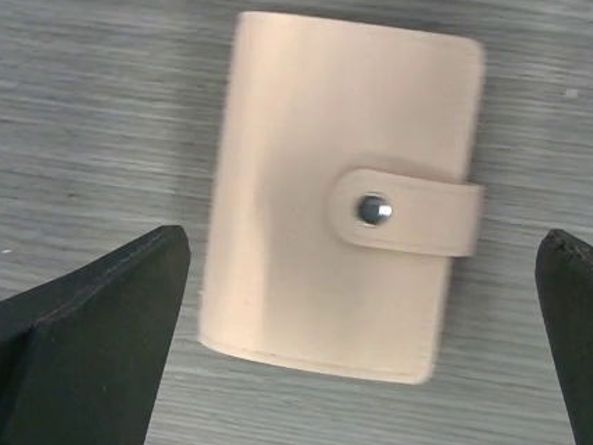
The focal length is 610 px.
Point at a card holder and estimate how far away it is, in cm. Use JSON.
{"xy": [344, 198], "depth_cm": 17.5}
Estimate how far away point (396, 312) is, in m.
0.182
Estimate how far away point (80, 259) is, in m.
0.208
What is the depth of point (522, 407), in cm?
20.0
